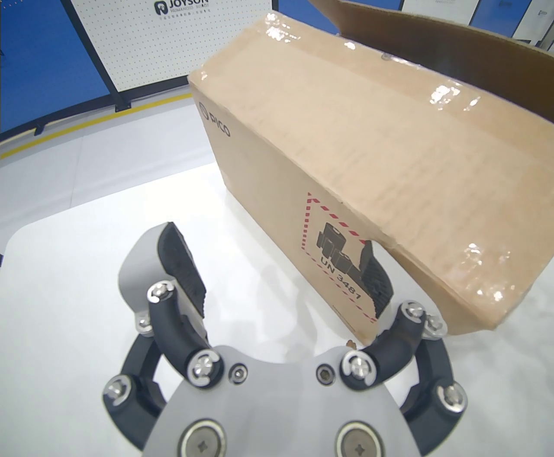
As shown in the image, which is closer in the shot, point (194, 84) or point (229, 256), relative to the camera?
point (194, 84)

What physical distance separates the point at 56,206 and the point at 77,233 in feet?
4.442

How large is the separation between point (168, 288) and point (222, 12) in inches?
93.66

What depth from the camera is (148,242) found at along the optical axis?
0.289 ft

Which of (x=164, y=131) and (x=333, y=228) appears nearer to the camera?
(x=333, y=228)

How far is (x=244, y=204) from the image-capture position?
29.0cm

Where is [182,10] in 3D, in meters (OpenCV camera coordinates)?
(-0.770, -1.676, 1.451)

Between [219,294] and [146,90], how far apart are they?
7.416 feet

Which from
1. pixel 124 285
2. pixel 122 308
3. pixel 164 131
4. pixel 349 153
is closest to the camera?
pixel 124 285

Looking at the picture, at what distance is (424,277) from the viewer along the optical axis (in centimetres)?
9.2

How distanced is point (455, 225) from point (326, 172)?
0.216 ft

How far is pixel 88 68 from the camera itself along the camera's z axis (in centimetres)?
143.2

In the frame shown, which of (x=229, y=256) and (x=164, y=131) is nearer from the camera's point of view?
(x=229, y=256)

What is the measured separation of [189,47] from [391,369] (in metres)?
2.379

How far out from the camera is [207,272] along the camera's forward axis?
26.6 cm

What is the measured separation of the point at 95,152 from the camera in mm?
1414

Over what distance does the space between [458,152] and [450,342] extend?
0.738 ft

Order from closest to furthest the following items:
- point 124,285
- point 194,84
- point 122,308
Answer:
point 124,285, point 194,84, point 122,308

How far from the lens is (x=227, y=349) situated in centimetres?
6.1

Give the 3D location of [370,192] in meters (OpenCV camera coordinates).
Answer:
(0.045, -0.018, 0.106)

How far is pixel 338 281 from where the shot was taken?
17.9 cm

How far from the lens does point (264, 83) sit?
0.151m

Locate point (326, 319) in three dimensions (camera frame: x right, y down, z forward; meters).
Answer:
(0.051, 0.104, 0.235)
